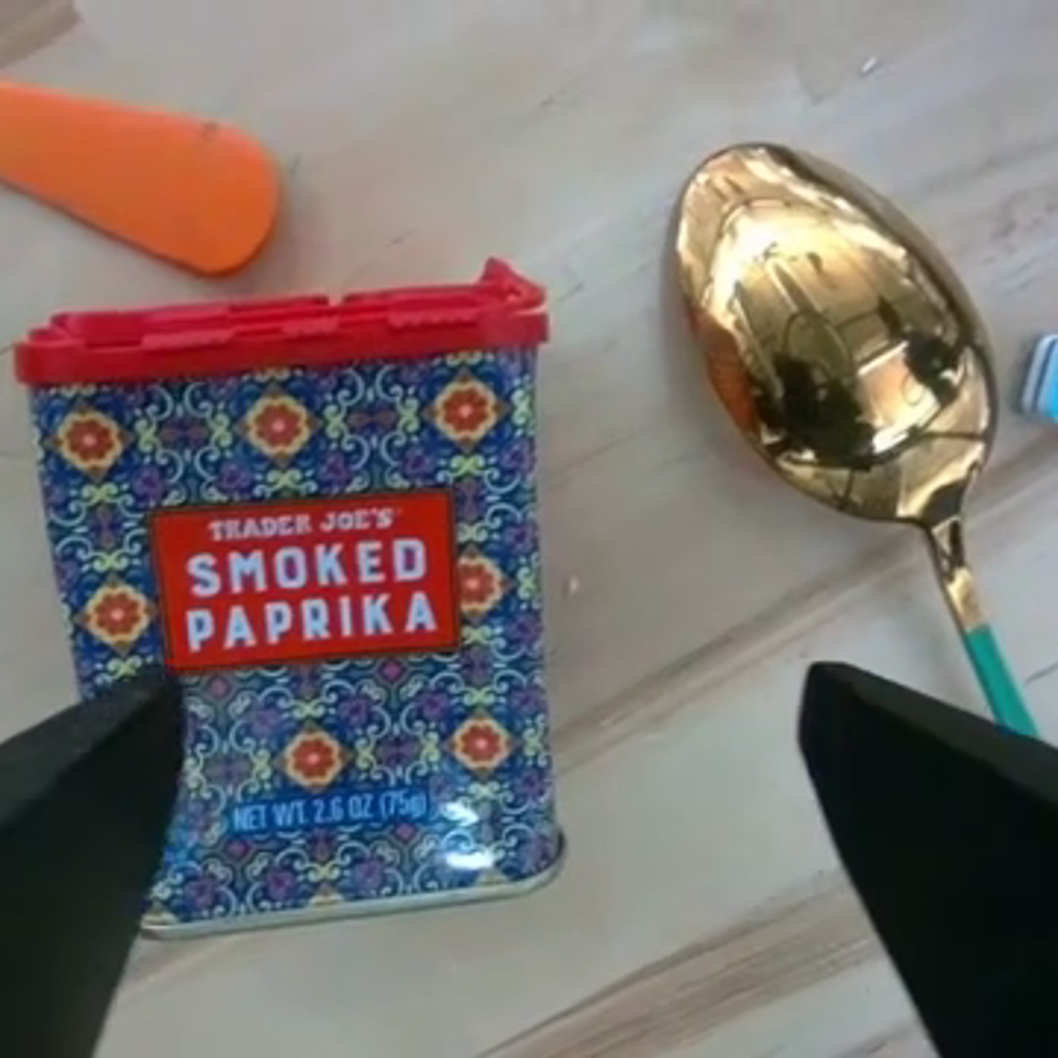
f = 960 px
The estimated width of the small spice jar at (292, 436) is 58 mm.
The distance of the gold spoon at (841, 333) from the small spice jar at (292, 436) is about 94 mm.
